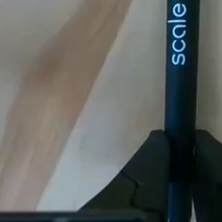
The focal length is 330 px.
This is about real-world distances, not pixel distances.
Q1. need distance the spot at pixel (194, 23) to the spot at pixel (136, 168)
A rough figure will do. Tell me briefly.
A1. Estimated: 5 centimetres.

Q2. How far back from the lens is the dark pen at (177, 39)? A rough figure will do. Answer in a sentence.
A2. It's roughly 9 centimetres from the lens.

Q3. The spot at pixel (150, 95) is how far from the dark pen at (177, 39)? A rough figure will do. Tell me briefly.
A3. ~2 centimetres

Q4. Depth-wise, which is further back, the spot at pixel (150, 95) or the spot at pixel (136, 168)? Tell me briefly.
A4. The spot at pixel (150, 95).

